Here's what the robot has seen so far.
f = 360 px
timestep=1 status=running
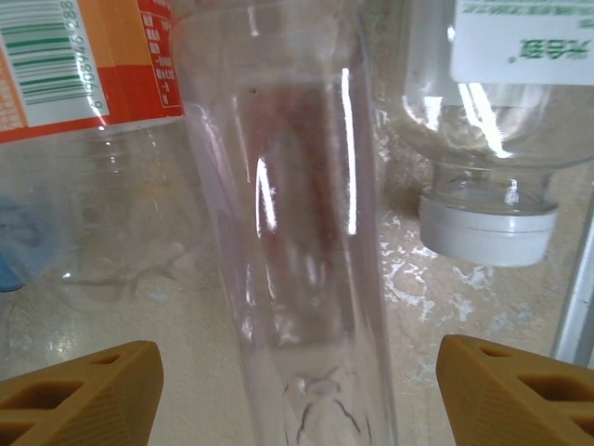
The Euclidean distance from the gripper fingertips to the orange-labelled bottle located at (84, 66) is 8.3 centimetres.
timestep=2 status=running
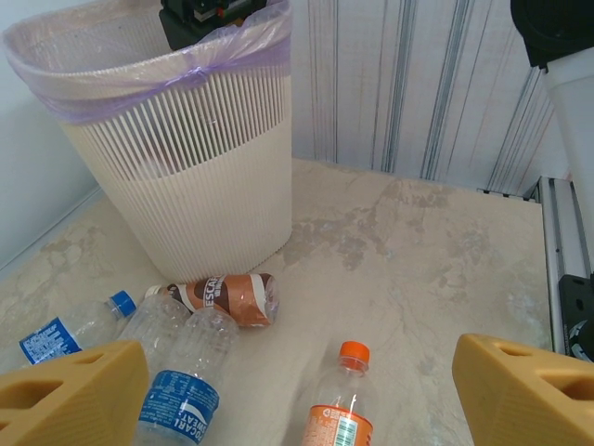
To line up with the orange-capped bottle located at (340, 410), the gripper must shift right.
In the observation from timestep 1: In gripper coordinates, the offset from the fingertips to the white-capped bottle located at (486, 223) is 5.5 centimetres right, 2.5 centimetres up and 2.5 centimetres forward.
